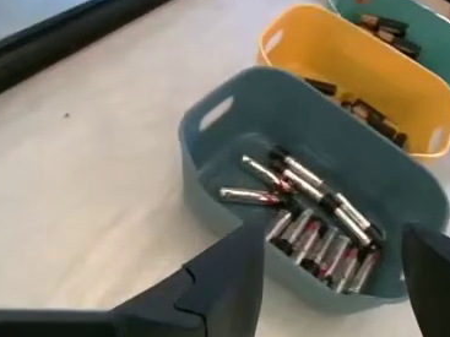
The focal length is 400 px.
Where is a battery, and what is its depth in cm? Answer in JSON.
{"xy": [231, 195], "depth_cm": 25.2}
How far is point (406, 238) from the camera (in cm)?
9.7
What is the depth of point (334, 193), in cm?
28.2
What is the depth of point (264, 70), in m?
0.26
